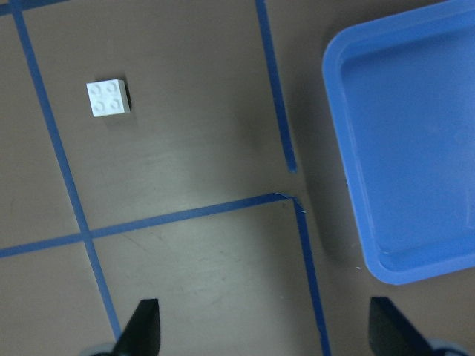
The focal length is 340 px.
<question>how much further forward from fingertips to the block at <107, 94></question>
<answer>18.8 centimeters</answer>
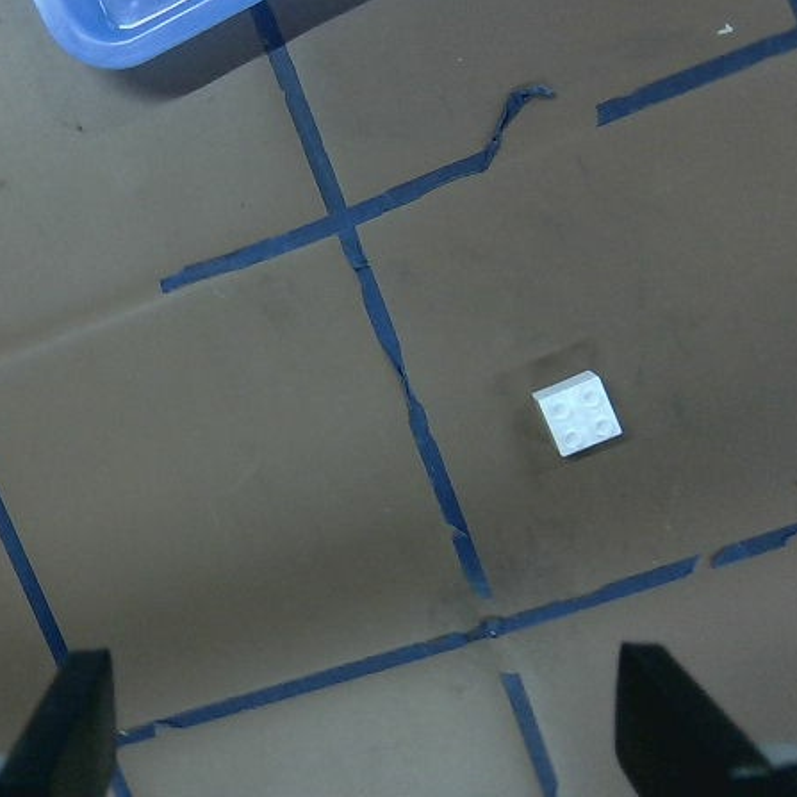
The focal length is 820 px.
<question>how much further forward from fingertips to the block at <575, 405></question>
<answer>25.4 centimeters</answer>
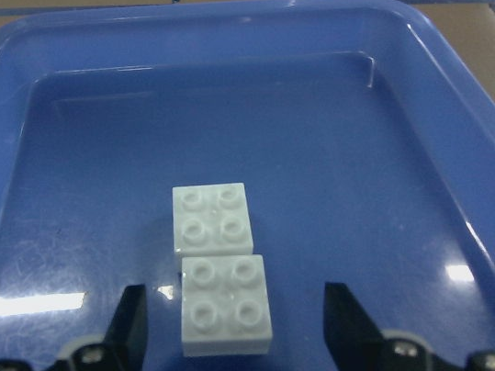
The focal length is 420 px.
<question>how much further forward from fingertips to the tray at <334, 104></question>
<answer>9.8 centimeters</answer>
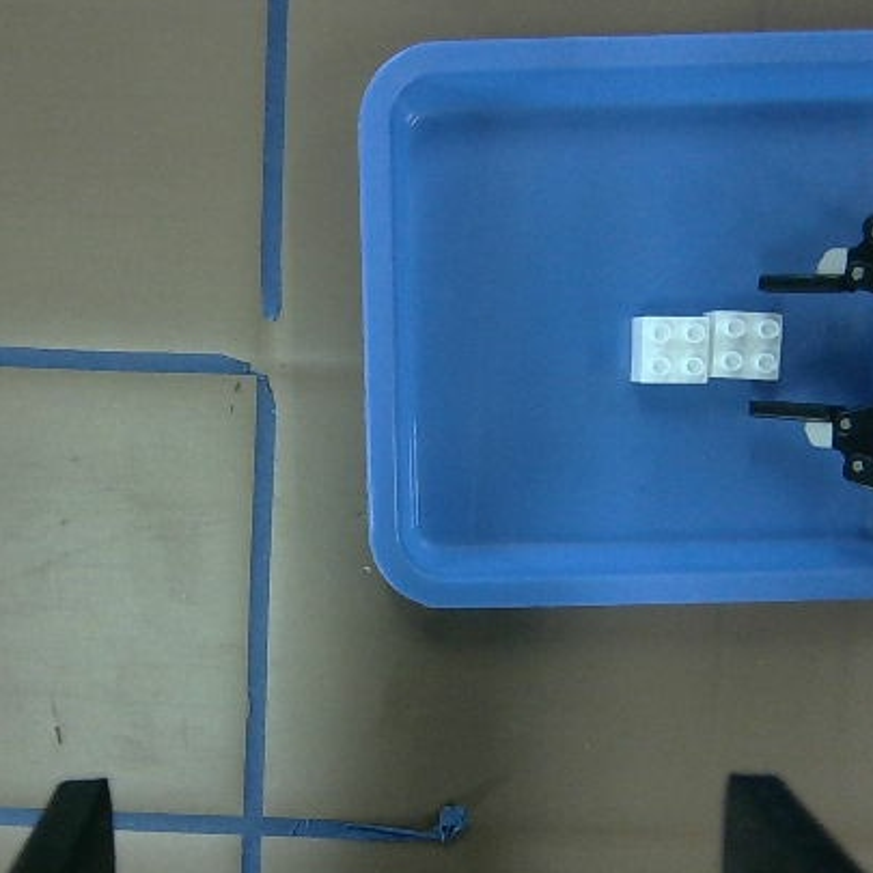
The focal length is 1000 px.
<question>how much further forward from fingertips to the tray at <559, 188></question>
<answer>34.7 centimeters</answer>
